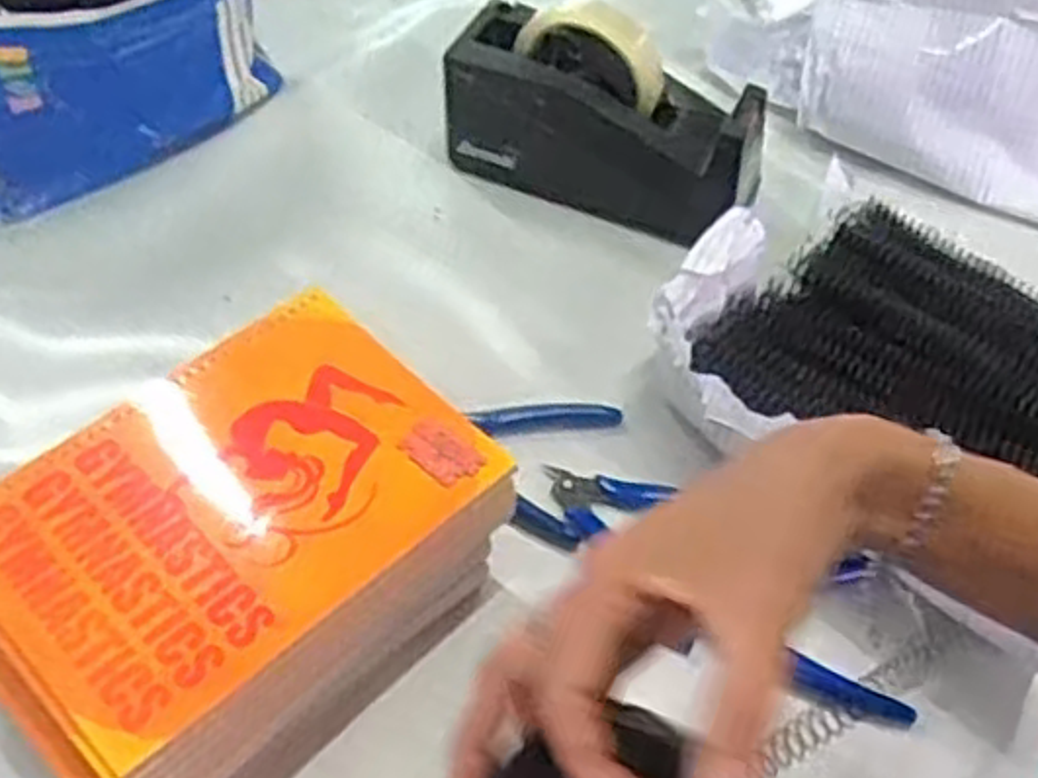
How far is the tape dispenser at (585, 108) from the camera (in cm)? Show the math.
Edge pixels: (442, 58), (761, 166)
Physical span ~ 21.8 cm
Apparent span = sqrt((761 - 442)**2 + (166 - 58)**2) = 337 px
Focal length ~ 1120 px
Distance = focal length * physical span / apparent span = 1120 * 21.8 / 337 = 72.5 cm
